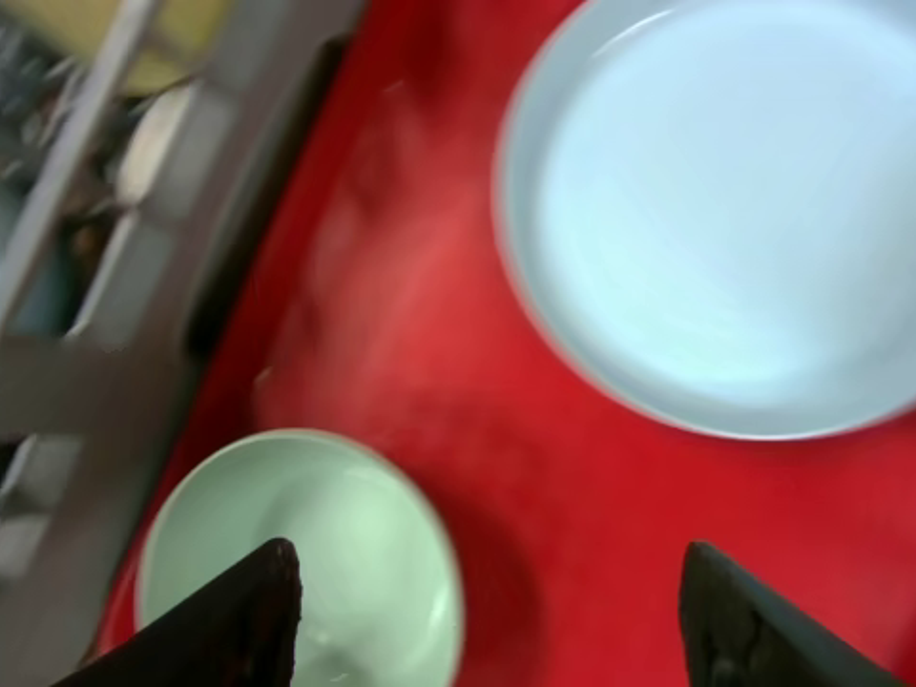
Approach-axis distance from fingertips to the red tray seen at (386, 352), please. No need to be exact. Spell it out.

One hundred sixty-four millimetres.

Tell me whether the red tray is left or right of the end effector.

Left.

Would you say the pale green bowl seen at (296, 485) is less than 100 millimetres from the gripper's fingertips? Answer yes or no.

No.

